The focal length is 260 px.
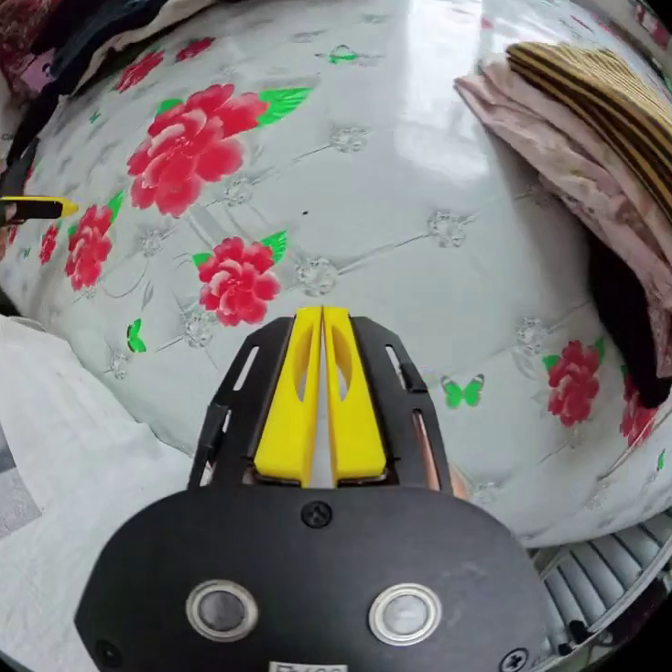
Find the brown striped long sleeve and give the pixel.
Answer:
[654,142]

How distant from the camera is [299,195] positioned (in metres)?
0.19

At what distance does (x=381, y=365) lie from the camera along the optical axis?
8.7 centimetres

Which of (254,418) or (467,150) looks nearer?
(254,418)

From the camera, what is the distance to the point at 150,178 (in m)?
0.20

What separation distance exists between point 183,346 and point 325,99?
0.899ft

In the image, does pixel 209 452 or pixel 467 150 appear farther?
pixel 467 150

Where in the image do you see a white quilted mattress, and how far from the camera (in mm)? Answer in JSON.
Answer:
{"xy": [379, 169], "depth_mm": 182}

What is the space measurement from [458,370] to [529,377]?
0.221ft

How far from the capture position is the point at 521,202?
172 mm

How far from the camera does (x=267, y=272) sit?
0.625 feet

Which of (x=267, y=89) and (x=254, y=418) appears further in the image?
(x=267, y=89)

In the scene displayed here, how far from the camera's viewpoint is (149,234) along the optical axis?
0.20 metres

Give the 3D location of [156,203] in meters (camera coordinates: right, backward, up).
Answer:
(-0.185, -0.200, 0.136)

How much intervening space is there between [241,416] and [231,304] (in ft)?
0.47

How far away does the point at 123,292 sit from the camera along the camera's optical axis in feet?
0.67

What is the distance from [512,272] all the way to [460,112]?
163 mm

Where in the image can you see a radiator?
[608,563]

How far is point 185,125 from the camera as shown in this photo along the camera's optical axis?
196 millimetres

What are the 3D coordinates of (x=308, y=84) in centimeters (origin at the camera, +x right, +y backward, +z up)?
(-2.0, -18.5, 26.1)
